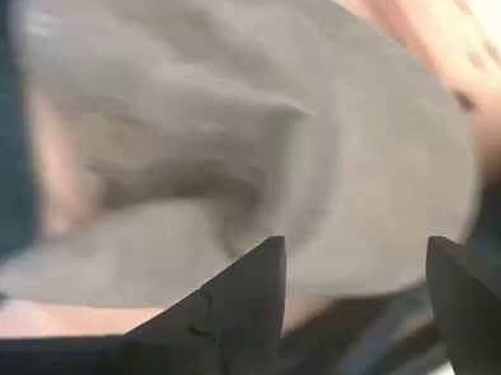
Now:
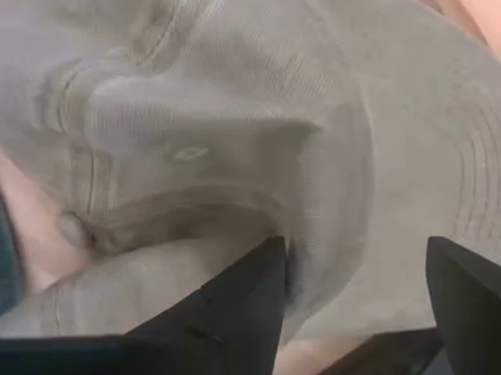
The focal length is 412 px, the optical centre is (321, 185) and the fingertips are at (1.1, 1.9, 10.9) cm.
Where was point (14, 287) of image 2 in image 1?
[32, 230]
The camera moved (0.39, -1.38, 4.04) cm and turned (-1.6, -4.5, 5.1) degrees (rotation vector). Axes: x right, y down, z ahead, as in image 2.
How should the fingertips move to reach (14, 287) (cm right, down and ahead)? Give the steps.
Match in image 1: (32, 230)
Lens distortion: small
Corrected for the turn = (32, 230) rotated by (1.6, 4.5, -5.1) degrees = (83, 239)
Disparity in x = 83 − 14 = 69 px
Pixels from centre = 83 − 321 = -238 px
Depth = (focal length × move right − pixels from centre × move ahead) ÷ disparity = (412 × 0.39 − (-238) × 4.04) ÷ 69 = (160.68 − (-961.52)) ÷ 69 = 1122.2 ÷ 69 = 16.3 cm
Right of the camera ≈ -12.3 cm
Down from the camera ≈ 4.1 cm
From the fingertips = (right, down, depth) − fingertips = (-12.3, 4.1, 16.3) − (1.1, 1.9, 10.9) = (-13.4, 2.2, 5.4) cm
Between the fingers? no
